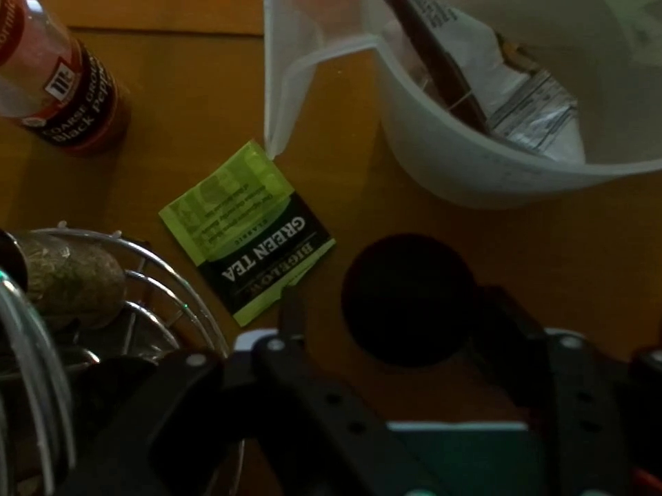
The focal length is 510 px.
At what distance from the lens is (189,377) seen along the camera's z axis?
10.6 cm

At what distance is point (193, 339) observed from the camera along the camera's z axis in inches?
10.29

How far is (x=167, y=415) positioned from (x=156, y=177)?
0.207 metres

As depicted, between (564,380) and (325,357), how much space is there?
0.166 metres

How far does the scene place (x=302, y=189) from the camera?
271 mm

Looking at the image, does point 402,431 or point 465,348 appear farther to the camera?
point 465,348

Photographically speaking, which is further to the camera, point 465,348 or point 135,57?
point 135,57

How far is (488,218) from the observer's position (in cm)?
26.3

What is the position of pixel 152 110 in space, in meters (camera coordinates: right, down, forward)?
(-0.102, -0.078, 0.282)

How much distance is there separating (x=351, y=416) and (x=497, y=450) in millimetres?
27

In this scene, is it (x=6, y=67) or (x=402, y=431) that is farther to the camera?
(x=6, y=67)

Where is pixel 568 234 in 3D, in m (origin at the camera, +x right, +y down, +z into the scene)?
(0.118, -0.007, 0.260)

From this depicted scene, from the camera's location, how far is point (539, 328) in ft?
0.448

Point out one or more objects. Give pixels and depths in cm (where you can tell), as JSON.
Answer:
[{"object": "black-lidded jar", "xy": [400, 302]}, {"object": "red-capped Black Pepper bottle", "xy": [24, 78], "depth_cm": 20.6}]

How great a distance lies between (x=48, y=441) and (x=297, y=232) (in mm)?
164

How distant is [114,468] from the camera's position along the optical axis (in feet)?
0.267

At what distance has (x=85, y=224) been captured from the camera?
0.905 ft

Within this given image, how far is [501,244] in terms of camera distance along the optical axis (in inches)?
10.28
